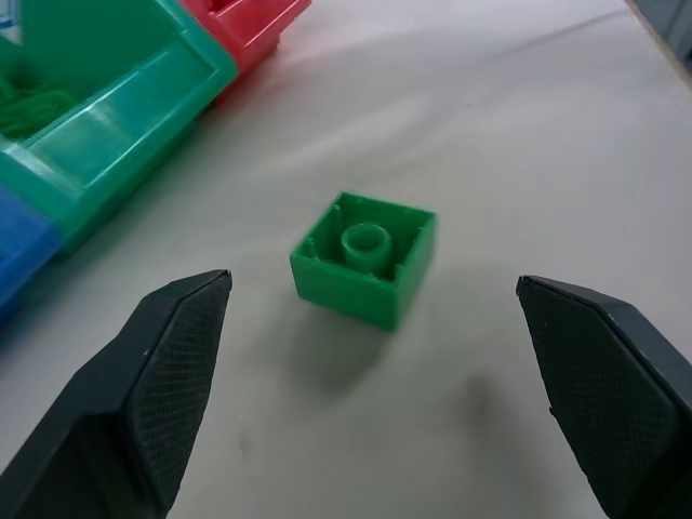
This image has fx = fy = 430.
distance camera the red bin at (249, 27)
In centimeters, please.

21.7 cm

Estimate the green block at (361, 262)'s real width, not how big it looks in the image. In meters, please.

0.037 m

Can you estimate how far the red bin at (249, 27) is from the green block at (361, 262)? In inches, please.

6.4 in

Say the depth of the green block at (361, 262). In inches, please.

4.8 in

